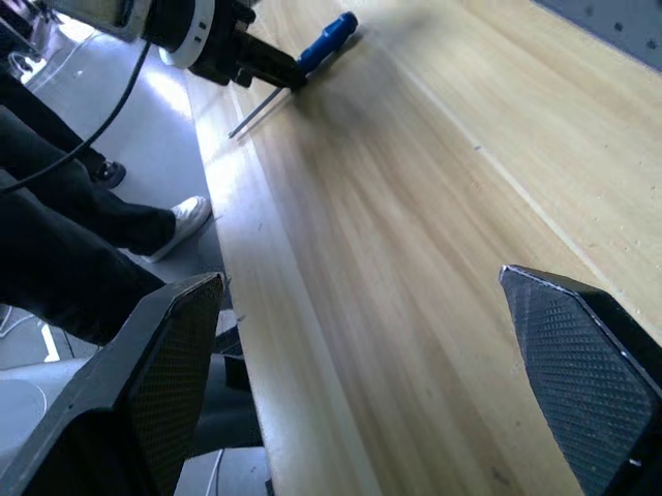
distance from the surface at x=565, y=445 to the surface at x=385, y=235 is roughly 0.179 meters
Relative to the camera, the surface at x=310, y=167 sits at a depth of 0.307 meters.
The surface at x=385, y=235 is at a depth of 0.249 meters.
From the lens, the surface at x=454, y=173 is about 0.246 meters away.
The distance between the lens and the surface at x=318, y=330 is 0.240 meters.
